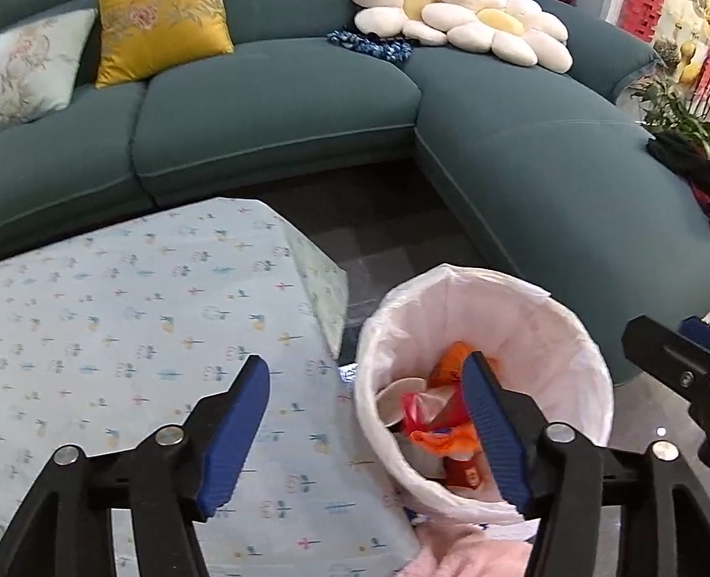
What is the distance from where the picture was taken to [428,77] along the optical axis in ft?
2.809

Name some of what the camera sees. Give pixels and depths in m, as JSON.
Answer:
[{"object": "teal corner sofa", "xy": [269, 123], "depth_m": 0.752}, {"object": "pale flowered cloth", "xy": [113, 352], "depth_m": 0.332}, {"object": "white liner", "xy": [548, 326], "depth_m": 0.380}]

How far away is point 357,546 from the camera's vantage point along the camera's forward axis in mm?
247

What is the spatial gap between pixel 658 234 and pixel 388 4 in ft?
3.552

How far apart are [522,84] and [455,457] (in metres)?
0.906

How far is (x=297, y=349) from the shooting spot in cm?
35.1

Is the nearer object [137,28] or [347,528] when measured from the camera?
[347,528]

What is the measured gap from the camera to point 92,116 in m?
0.708

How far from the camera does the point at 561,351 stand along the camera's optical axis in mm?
367

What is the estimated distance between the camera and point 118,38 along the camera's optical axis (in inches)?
29.86

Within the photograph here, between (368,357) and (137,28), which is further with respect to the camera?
(137,28)

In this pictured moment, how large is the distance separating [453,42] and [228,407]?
4.069 feet

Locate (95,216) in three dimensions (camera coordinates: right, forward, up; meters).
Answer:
(-0.606, 0.730, 0.155)

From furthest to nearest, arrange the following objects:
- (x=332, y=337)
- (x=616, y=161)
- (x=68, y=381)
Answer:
1. (x=616, y=161)
2. (x=332, y=337)
3. (x=68, y=381)

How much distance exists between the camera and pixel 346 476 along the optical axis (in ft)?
0.927

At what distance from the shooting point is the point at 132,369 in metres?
0.323

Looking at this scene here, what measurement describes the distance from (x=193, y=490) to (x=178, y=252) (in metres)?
0.404

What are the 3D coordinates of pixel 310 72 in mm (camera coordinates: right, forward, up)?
(-112, 811, 516)
